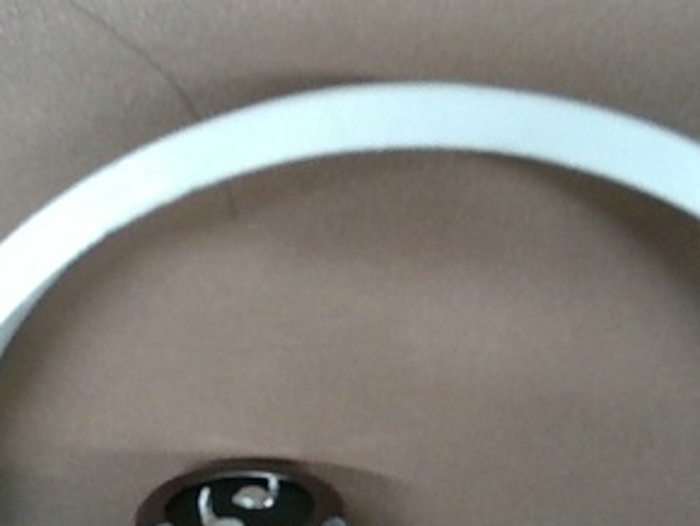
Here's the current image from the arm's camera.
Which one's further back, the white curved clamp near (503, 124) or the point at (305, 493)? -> The point at (305, 493)
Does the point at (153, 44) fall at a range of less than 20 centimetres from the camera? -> Yes
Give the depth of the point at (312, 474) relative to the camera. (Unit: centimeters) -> 14.6 centimetres
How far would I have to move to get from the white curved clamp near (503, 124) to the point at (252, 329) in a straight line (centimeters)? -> 5.3 centimetres
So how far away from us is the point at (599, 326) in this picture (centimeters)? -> 14.1 centimetres
